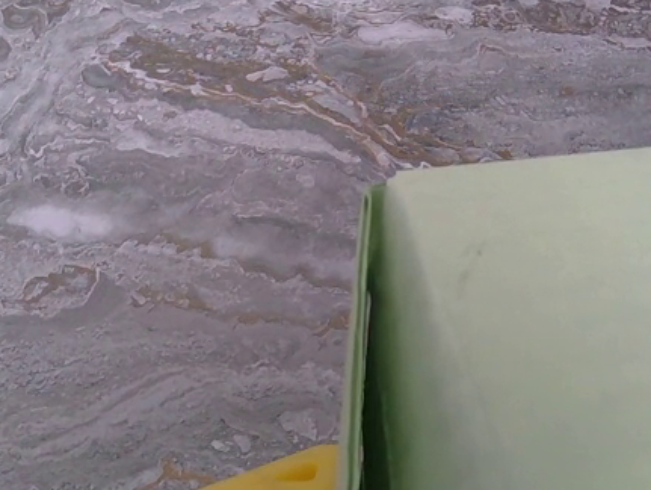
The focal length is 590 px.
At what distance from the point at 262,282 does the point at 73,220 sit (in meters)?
0.067

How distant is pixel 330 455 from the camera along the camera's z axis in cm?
8.3

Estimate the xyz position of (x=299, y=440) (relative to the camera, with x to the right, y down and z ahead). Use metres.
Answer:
(-0.007, 0.052, 0.158)

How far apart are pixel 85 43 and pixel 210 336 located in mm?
149

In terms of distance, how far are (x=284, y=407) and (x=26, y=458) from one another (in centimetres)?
6.7

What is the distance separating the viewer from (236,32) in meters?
0.258

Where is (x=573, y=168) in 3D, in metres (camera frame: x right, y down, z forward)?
(0.025, -0.008, 0.058)

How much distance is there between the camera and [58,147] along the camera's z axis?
218 millimetres

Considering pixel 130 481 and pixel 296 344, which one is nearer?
pixel 130 481

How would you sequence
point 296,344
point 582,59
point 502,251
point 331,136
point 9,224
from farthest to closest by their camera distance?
point 582,59 > point 331,136 > point 9,224 > point 296,344 > point 502,251

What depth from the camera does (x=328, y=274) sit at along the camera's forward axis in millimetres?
188

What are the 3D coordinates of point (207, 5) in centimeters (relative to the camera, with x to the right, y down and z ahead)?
(-5.2, -10.6, 26.8)

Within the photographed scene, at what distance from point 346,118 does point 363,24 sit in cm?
6.1

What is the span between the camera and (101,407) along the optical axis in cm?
16.3

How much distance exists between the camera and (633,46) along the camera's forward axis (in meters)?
0.259

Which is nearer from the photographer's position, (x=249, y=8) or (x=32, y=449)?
(x=32, y=449)

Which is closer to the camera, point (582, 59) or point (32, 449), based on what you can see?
point (32, 449)

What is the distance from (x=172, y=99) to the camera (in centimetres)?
23.3

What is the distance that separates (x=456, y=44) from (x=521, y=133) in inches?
2.25

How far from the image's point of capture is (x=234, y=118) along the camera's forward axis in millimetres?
227

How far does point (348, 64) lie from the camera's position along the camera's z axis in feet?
0.809

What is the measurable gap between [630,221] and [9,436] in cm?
16.2

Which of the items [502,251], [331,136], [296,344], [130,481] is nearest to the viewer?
[502,251]
